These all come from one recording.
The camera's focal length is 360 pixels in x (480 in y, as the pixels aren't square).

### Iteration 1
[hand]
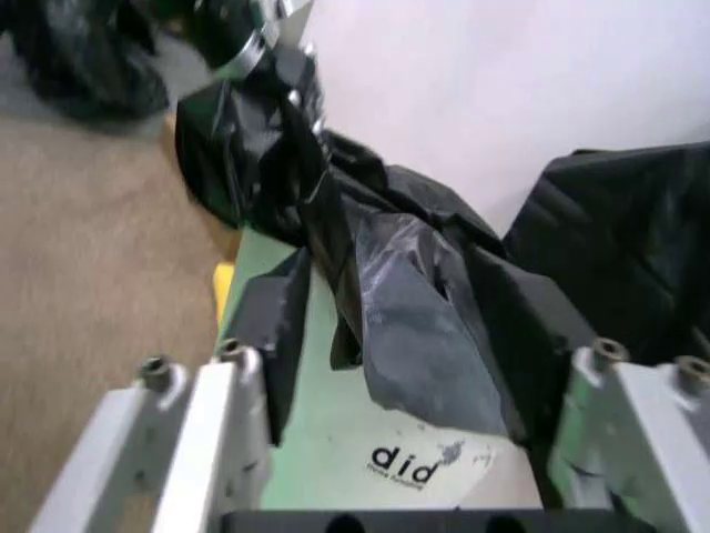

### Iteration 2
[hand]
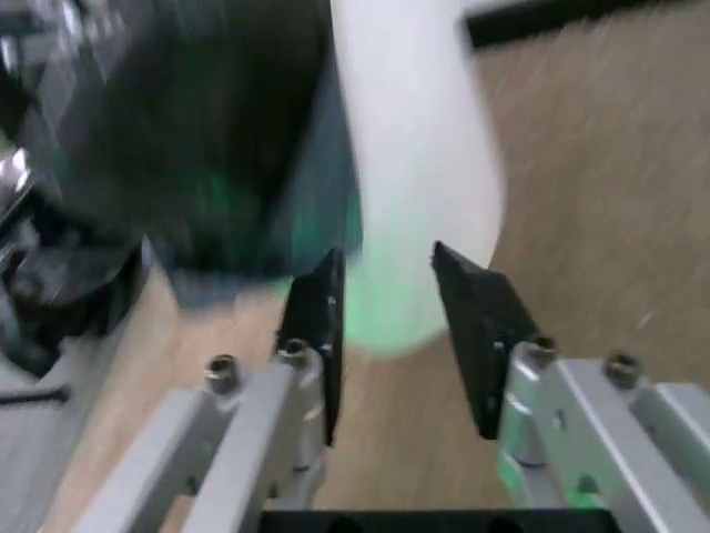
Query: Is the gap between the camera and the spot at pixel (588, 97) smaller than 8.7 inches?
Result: no
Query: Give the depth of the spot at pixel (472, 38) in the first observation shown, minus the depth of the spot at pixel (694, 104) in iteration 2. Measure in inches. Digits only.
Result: 7.8
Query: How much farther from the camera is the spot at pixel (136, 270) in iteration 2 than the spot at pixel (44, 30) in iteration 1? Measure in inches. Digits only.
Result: 6.4
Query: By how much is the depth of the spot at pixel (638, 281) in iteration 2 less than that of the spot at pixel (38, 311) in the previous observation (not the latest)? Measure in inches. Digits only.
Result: 5.2
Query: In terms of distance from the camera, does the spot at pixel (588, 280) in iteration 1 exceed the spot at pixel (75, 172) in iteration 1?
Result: no
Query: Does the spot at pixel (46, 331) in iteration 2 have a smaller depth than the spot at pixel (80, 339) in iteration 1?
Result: no
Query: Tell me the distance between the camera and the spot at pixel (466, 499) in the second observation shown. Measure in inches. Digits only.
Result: 13.6
